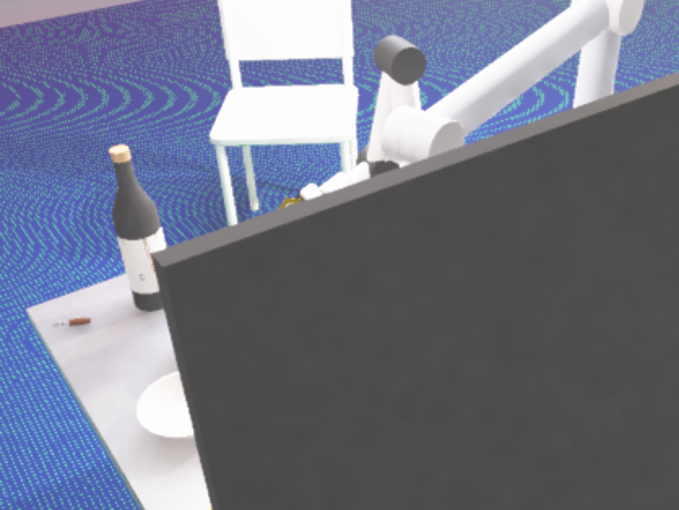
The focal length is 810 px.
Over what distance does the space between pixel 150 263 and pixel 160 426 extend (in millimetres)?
333

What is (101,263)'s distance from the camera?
9.212 ft

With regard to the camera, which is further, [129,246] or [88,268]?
[88,268]

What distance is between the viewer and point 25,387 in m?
2.280

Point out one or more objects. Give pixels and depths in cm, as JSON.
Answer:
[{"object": "bottle", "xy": [137, 233], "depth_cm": 140.9}]

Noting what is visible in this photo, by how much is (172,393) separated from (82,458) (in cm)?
89.0

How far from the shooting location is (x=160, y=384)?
1.268 metres

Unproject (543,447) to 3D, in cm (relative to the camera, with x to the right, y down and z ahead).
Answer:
(21.7, 20.4, 84.3)

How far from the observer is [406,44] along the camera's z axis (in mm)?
1355

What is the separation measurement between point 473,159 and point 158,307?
1.002 m

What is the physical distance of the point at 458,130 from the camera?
0.984 m

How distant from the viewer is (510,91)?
40.80 inches

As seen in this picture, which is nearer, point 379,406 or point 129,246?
point 379,406

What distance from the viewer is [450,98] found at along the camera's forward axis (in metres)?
1.011

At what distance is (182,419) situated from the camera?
1238 mm

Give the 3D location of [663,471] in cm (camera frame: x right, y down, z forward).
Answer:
(43.3, 28.9, 104.7)

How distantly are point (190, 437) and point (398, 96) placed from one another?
660 millimetres
